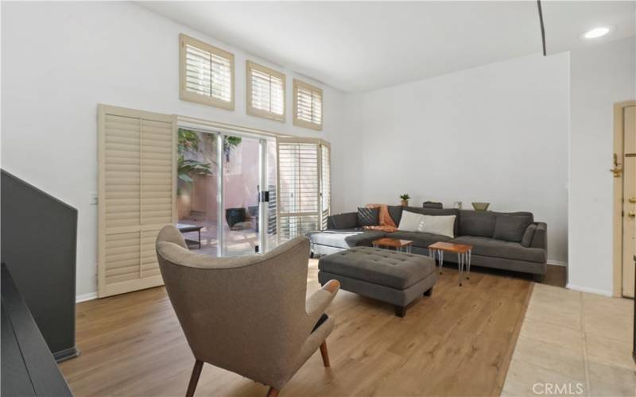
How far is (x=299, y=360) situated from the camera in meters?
1.55

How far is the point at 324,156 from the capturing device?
5789 millimetres

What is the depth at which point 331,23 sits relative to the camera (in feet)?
12.4

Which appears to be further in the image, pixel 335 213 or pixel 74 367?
pixel 335 213

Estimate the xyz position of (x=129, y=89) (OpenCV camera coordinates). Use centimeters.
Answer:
(-212, -123, 345)

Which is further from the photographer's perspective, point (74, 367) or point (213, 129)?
point (213, 129)

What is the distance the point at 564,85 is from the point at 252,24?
14.5 feet

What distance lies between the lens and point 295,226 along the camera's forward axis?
5.30 meters

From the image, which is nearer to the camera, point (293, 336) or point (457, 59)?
point (293, 336)

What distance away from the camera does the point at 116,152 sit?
332 centimetres

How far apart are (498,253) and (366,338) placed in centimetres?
258

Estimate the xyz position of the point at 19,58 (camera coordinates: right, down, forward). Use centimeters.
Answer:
(-270, -127, 278)

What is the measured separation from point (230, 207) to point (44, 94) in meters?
2.54

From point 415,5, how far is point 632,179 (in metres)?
2.88

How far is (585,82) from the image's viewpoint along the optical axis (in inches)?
131

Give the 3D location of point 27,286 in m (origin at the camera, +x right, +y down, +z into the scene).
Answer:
(-1.84, 0.56, 1.95)

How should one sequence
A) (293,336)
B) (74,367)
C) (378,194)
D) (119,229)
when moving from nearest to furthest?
1. (293,336)
2. (74,367)
3. (119,229)
4. (378,194)

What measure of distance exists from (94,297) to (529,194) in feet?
19.3

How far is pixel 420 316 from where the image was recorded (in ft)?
9.12

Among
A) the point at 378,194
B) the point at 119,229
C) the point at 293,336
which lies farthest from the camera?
the point at 378,194

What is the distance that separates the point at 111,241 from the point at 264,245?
2.39 metres

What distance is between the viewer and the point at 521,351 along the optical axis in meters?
2.18

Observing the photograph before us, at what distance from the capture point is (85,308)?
2.98m
